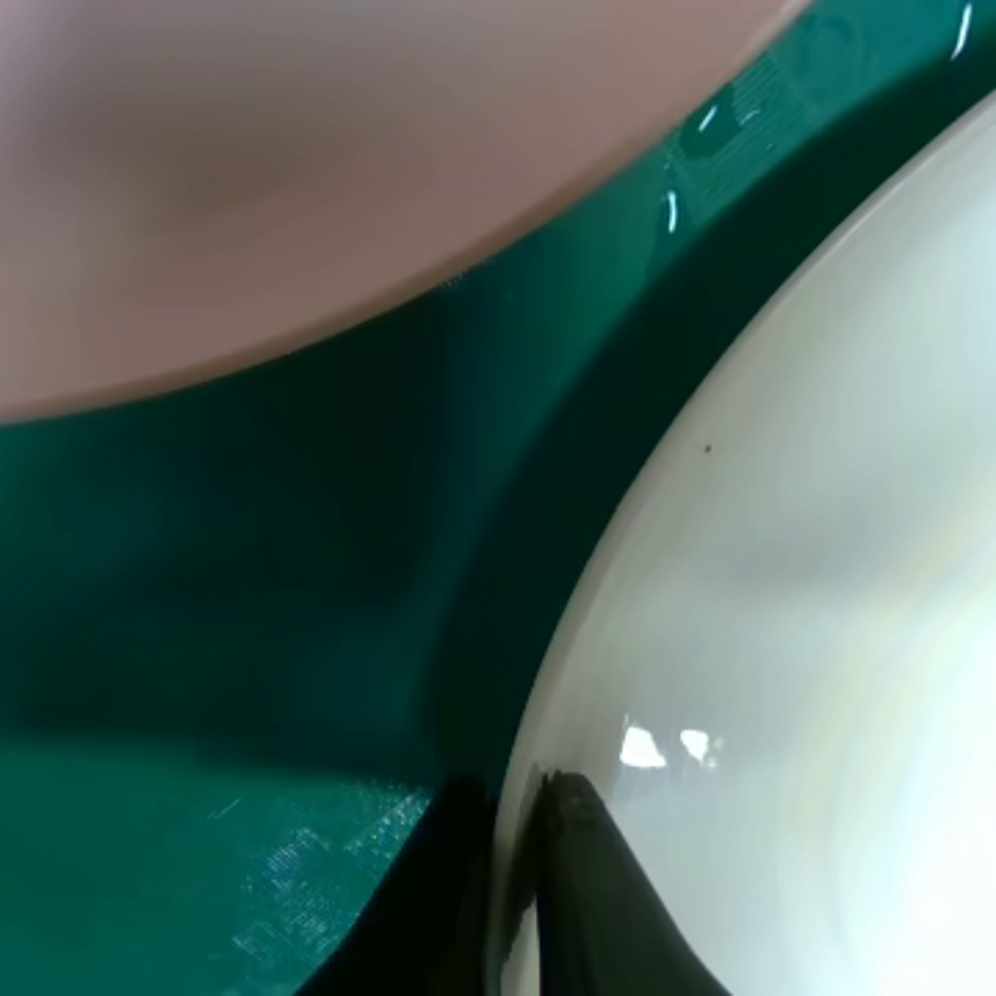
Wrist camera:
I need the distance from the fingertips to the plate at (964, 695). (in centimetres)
The gap between the jaw tips and the plate at (964, 695) is about 5.3 cm.

